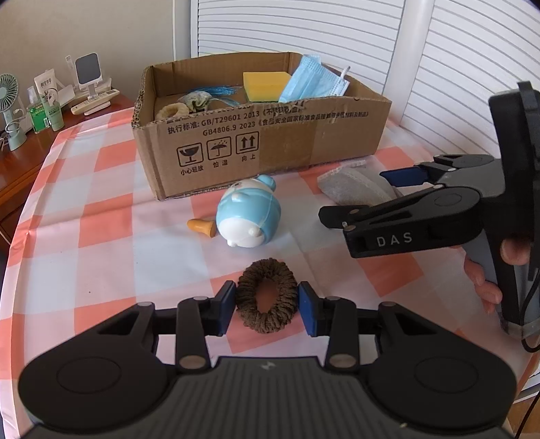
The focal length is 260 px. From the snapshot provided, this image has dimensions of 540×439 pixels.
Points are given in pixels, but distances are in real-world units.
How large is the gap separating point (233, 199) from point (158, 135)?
2.90 inches

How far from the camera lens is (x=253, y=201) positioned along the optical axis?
162mm

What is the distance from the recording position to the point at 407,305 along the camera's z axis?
16.1cm

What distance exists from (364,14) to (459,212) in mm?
474

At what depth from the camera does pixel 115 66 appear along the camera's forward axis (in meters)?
0.64

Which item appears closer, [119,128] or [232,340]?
[232,340]

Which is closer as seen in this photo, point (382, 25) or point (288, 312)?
point (288, 312)

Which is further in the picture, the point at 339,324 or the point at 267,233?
the point at 267,233

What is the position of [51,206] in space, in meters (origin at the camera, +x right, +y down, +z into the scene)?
(-0.228, -0.015, 0.195)

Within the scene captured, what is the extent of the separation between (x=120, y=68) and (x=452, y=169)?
95.1 centimetres

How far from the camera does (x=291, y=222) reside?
20.7 centimetres

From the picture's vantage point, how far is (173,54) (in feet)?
2.49

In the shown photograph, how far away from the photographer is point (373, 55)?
15.49 inches

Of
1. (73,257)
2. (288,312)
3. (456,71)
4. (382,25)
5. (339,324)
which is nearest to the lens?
(339,324)

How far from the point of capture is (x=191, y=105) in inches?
10.56

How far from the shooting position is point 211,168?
20.7 cm

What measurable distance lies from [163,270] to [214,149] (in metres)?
0.10

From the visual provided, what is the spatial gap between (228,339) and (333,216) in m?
0.11

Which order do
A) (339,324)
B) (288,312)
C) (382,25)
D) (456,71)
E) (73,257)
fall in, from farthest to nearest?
(382,25)
(456,71)
(73,257)
(288,312)
(339,324)

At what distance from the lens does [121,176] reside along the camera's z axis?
0.23 metres

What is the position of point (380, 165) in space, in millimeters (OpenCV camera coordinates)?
(129, -63, 274)

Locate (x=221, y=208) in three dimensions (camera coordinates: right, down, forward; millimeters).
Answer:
(-32, -7, 167)

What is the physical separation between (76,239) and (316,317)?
0.20 metres
